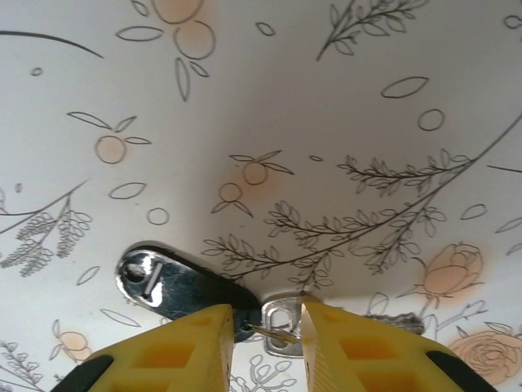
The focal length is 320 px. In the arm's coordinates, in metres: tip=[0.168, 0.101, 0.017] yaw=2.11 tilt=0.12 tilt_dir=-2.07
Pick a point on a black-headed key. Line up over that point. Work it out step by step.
Black-headed key: at (175, 286)
Where the gripper would land: (268, 296)
Offset right in the image ≈ -0.029 m
Offset up in the image ≈ 0.004 m
Image right, in the arm's axes = (cos(yaw), sin(yaw)) = (cos(2.11), sin(2.11)) = (-0.513, 0.858)
Image up, in the arm's axes = (-sin(yaw), cos(yaw)) = (-0.858, -0.513)
Move = offset right · image right + offset up · image up = -0.029 · (-0.513, 0.858) + 0.004 · (-0.858, -0.513) = (0.011, -0.027) m
New position = tip + move = (0.168, 0.101) + (0.011, -0.027) = (0.179, 0.074) m
Distance to move = √(0.011² + (-0.027)²) = 0.029 m
Lined up before moving (within 0.02 m)? 0.029 ≥ 0.02, so no
